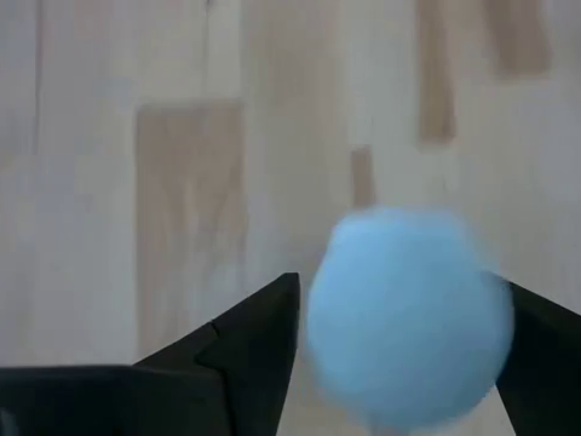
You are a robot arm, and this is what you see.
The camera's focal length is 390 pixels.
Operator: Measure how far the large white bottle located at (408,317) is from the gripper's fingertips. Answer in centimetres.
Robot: Around 3.3 centimeters
